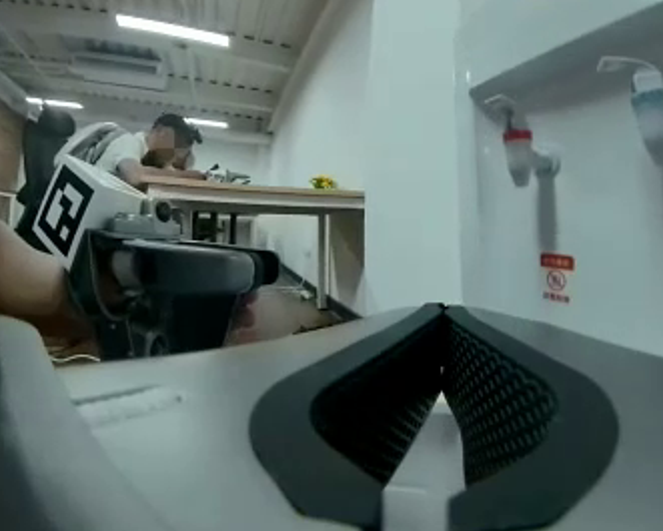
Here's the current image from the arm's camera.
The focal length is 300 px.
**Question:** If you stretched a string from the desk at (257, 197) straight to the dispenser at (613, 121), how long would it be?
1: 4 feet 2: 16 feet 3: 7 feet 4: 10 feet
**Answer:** 1

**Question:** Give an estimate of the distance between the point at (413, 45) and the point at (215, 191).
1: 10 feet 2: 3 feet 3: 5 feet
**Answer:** 2

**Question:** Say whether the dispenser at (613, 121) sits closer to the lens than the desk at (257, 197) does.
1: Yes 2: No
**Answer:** 1

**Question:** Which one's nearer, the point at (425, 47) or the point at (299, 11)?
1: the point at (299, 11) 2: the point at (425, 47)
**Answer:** 2

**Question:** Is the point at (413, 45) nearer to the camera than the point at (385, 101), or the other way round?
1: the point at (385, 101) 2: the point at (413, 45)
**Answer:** 2

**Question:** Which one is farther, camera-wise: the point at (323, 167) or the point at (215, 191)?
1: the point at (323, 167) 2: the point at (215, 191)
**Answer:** 1

